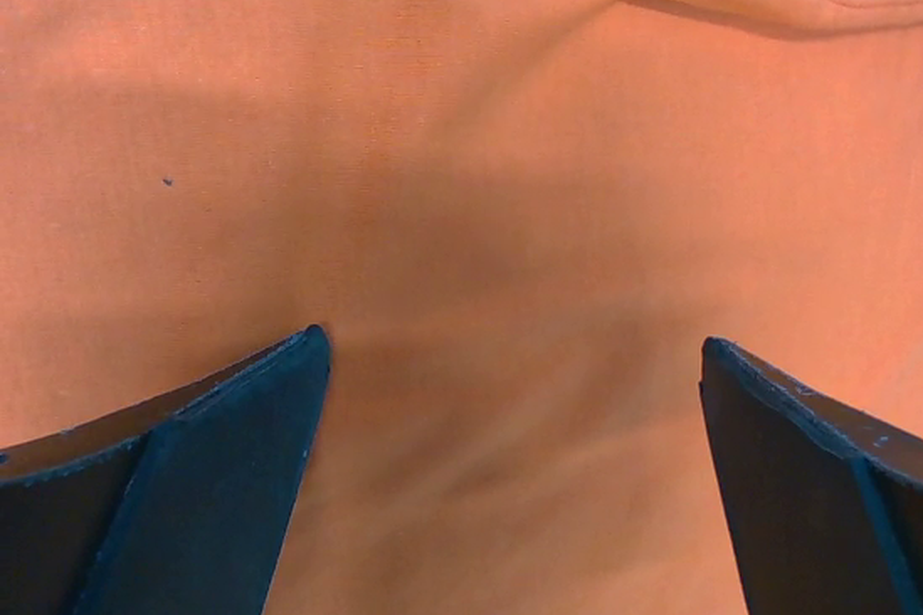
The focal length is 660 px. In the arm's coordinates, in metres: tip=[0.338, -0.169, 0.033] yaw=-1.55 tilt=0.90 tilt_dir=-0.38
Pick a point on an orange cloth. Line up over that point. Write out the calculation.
Orange cloth: pixel (532, 131)
Spot straight below the gripper: (476, 334)
Offset right in the image ≈ 0.014 m
Offset up in the image ≈ 0.052 m
Image right, in the arm's axes = (cos(yaw), sin(yaw)) = (cos(-1.55), sin(-1.55)) = (0.021, -1.000)
Image up, in the arm's axes = (-sin(yaw), cos(yaw)) = (1.000, 0.021)
Move = offset right · image right + offset up · image up = 0.014 · (0.021, -1.000) + 0.052 · (1.000, 0.021) = (0.052, -0.013) m
Target = tip + move = (0.338, -0.169) + (0.052, -0.013) = (0.390, -0.182) m
Distance to move = √(0.052² + (-0.013)²) = 0.054 m
Lined up before moving (within 0.02 m)? 0.054 ≥ 0.02, so no
